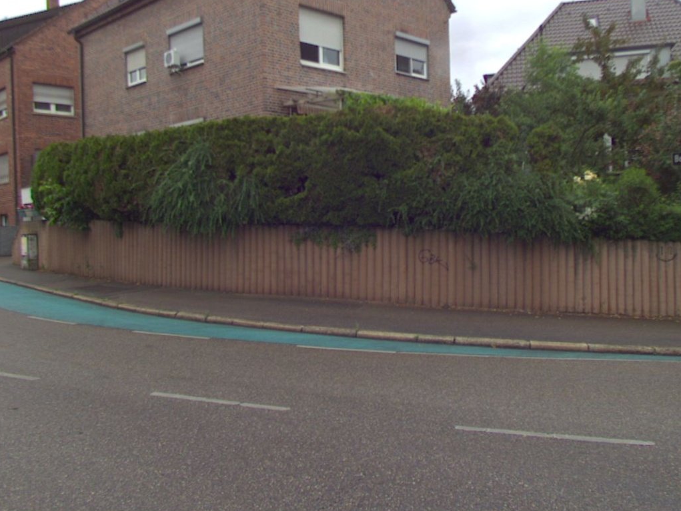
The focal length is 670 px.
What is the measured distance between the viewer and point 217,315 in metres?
12.6

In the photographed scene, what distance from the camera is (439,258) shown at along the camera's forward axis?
14107 mm

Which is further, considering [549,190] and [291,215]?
[291,215]

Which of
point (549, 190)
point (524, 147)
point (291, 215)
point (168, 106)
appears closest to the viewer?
point (549, 190)

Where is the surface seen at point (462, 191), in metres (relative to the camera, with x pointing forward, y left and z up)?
(13.49, -2.49, 1.28)

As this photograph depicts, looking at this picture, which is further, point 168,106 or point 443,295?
point 168,106

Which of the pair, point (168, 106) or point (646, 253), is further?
point (168, 106)

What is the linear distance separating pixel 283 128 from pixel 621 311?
8.09 metres

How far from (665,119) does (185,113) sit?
15236 millimetres

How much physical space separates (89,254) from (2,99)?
609 inches

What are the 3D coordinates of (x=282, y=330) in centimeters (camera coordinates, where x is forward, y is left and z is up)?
(1134, 99, -123)

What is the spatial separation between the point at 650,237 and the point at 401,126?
569 cm

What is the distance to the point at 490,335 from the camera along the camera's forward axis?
1057cm

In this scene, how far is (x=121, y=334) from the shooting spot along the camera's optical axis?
1076 centimetres

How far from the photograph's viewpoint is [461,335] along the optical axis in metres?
10.7

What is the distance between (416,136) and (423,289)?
124 inches

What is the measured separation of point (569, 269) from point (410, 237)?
11.0 ft

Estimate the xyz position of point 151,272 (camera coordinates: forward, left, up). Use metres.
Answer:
(17.06, 4.83, -0.42)

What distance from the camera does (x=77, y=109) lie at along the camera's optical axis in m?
30.2

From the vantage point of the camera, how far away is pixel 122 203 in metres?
16.9

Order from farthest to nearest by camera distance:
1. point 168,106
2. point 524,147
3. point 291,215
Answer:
point 168,106 → point 524,147 → point 291,215

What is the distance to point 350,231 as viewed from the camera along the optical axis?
14.5 metres

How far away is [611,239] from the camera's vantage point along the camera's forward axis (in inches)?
543
